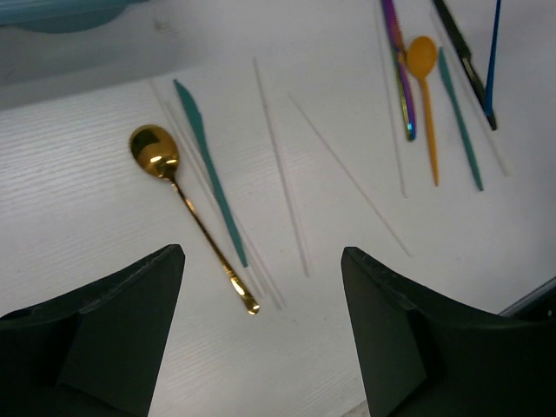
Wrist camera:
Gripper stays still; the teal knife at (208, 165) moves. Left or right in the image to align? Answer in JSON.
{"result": "right"}
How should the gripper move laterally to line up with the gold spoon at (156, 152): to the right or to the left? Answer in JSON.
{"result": "left"}
